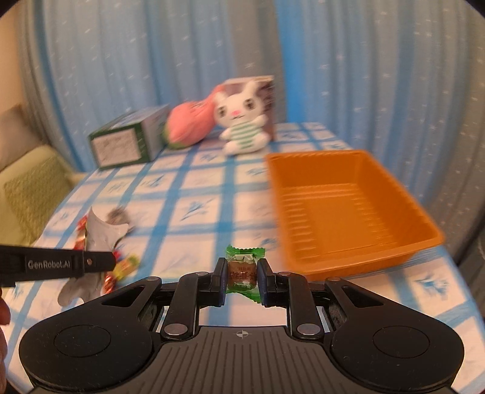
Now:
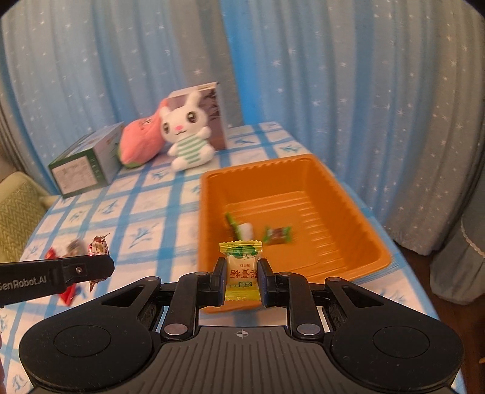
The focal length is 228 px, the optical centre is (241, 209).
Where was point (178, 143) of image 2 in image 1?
[232, 127]
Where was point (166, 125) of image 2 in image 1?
[221, 109]
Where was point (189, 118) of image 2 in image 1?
[249, 104]
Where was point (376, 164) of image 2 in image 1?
[406, 175]
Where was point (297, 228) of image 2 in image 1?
[351, 214]
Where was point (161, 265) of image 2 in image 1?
[220, 238]
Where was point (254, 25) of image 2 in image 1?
[306, 28]
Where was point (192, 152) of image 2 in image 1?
[246, 138]
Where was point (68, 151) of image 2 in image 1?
[108, 126]
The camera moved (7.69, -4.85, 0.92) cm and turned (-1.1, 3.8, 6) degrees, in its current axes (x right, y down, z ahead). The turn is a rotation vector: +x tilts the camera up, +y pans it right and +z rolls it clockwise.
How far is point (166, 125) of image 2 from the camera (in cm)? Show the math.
Same point in image 1: (221, 109)
Lens distortion: too large to triangulate
Depth by eye: about 52.8 cm
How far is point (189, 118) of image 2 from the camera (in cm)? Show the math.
Same point in image 1: (249, 104)
Lens distortion: too large to triangulate
Depth by eye: about 50.9 cm
